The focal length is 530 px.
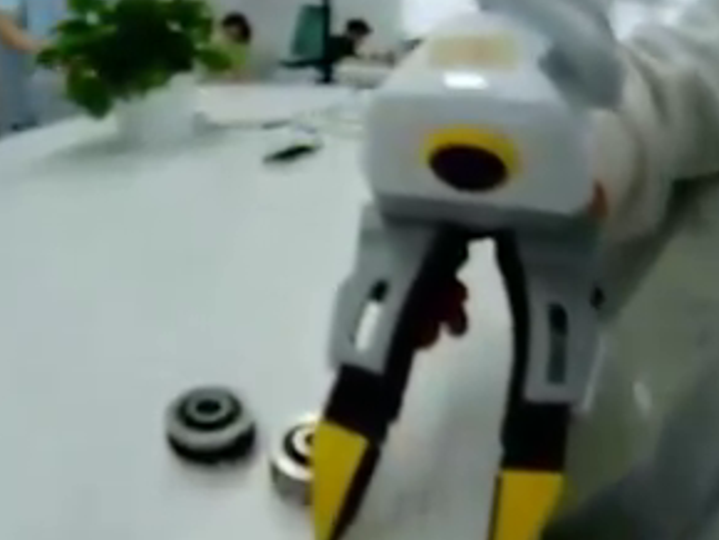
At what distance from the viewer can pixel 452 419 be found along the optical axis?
0.874ft

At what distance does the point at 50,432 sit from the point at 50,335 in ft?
0.339

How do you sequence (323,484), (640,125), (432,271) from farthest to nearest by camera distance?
(640,125) → (432,271) → (323,484)

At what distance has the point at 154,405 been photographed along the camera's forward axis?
254 mm

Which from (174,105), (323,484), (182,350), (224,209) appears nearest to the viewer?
(323,484)

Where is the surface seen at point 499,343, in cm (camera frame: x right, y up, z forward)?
(9.4, -4.6, 34.1)

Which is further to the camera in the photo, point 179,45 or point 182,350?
point 179,45

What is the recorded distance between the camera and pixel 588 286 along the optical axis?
0.170 meters

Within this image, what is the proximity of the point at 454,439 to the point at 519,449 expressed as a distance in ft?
0.319

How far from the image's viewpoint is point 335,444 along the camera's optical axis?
17.7 centimetres

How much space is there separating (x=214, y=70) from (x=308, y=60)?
131.4 centimetres

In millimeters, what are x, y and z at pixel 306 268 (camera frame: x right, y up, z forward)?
(-43, 1, 422)

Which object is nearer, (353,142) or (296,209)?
(296,209)

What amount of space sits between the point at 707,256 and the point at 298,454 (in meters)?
0.242

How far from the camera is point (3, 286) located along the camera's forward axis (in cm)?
36.4

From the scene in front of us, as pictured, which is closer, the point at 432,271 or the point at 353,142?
the point at 432,271

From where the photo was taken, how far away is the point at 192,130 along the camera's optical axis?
3.061ft

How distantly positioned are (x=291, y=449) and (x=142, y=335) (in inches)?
6.12

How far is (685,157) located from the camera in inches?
10.34

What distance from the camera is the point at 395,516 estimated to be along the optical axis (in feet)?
0.672

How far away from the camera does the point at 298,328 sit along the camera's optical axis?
0.337 metres

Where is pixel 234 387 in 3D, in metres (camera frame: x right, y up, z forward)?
(-0.067, -0.064, 0.274)

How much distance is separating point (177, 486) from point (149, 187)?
49.9 cm
